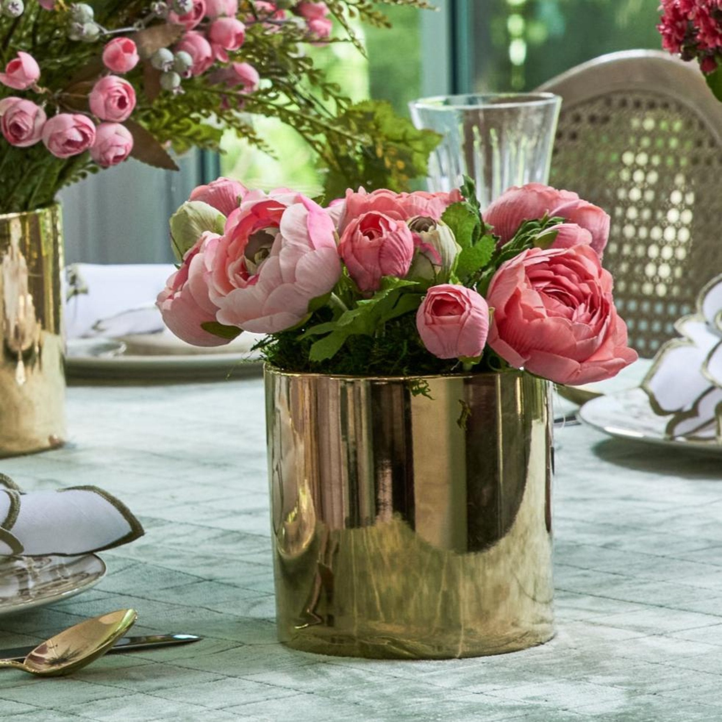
### Judging by the image, how wide do you think the clear glass vase seen at (489,139) is?
10 centimetres

### Quick check: the pink ranunculus flower seen at (557,316) wider than 12 centimetres? True or false?
false

### How far away from the viewer does the flower arrangement seen at (399,283) sit?
116 centimetres

### Please, the length of the flower arrangement seen at (399,283)?
22 centimetres

